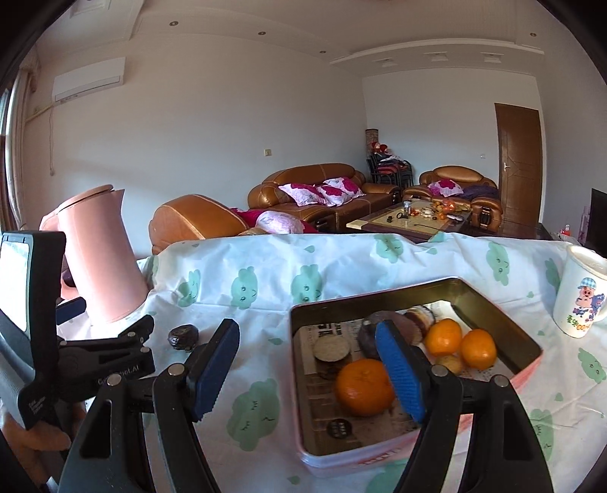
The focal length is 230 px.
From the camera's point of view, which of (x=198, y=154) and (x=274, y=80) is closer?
(x=198, y=154)

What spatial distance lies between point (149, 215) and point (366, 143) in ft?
13.246

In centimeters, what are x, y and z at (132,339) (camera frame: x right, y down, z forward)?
(-13.2, 5.9, 13.3)

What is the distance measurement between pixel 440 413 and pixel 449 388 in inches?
0.51

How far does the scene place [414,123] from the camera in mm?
3428

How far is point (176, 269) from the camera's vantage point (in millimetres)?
355

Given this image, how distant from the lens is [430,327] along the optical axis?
7.67 inches

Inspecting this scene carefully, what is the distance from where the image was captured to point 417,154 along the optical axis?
3625mm

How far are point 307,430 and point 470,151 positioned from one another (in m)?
4.468

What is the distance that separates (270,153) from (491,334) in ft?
9.896

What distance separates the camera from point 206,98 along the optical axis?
1936 mm

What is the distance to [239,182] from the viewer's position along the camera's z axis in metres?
2.550

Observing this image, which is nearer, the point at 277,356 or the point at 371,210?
the point at 277,356

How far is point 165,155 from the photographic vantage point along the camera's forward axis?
185.0 centimetres

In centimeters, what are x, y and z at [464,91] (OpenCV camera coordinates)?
(274.7, -296.2, 250.6)

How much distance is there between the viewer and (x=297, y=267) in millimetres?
317

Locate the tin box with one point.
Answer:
(379, 461)

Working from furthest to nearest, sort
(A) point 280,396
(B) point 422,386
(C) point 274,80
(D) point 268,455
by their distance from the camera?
1. (C) point 274,80
2. (A) point 280,396
3. (D) point 268,455
4. (B) point 422,386

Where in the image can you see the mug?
[581, 296]
